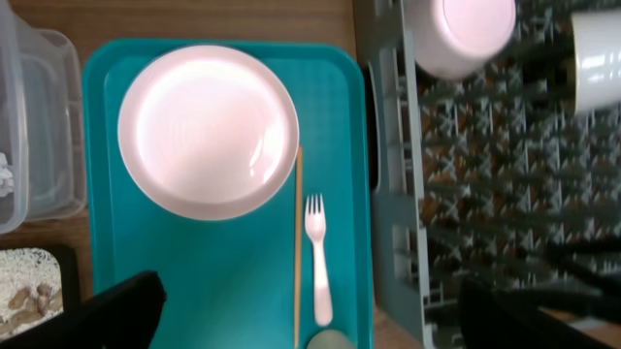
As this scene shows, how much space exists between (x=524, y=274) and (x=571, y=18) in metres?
0.303

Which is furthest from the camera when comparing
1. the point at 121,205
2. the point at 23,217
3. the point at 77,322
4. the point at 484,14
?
the point at 121,205

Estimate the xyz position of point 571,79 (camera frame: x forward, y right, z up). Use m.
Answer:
(0.345, 0.287, 0.106)

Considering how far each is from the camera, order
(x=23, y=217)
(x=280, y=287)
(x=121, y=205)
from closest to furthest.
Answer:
(x=23, y=217)
(x=121, y=205)
(x=280, y=287)

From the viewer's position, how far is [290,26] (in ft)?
1.226

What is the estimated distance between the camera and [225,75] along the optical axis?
13.80 inches

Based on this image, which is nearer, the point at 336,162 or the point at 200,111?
the point at 200,111

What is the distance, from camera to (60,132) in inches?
12.60

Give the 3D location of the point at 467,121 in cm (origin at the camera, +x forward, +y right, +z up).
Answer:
(40.5, 20.1, 6.9)

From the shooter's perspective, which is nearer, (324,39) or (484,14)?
(484,14)

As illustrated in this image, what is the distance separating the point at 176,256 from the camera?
0.350 m

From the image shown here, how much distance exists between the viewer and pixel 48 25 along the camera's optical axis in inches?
12.76

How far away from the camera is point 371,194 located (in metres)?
0.384

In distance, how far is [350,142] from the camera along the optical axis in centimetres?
38.7

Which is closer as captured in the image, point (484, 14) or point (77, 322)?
point (77, 322)

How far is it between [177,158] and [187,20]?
0.155 m

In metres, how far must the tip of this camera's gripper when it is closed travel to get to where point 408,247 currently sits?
0.256

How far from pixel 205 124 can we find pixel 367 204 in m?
0.208

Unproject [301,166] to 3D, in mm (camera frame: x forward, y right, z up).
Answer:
(372, -12, 11)

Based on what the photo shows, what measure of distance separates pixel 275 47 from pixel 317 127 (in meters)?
0.103

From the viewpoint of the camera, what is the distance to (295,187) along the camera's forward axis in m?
0.373

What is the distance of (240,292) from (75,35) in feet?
1.084

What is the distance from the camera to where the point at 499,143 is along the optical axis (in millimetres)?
414

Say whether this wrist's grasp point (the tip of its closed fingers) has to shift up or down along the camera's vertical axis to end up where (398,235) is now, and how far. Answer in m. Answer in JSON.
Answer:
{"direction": "down", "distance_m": 0.031}

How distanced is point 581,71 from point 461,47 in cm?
13.8

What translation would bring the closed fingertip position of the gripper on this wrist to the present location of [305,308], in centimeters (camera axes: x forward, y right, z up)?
(28.3, -0.7, -12.7)

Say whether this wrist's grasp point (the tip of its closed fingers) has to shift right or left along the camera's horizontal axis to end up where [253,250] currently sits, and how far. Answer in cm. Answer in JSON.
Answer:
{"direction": "left", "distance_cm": 6.6}
